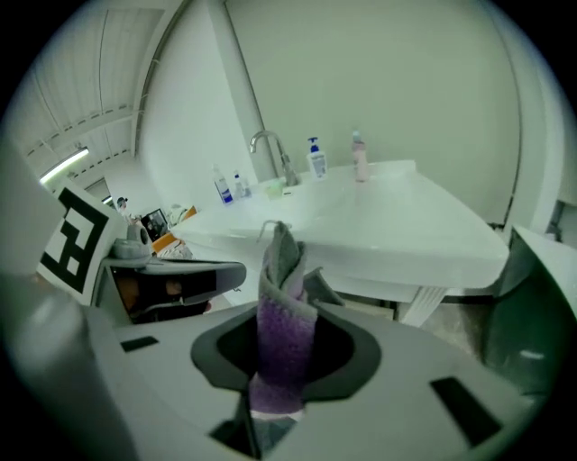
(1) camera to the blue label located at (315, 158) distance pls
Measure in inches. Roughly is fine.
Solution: 18 inches
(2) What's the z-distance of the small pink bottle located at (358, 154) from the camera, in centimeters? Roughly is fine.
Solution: 40 centimeters
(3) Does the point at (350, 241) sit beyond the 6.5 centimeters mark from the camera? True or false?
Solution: true
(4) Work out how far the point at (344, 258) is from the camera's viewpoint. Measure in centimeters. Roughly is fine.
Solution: 15 centimeters
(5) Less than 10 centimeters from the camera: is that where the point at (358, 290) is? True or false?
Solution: false
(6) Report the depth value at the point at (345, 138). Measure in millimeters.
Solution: 592 millimeters
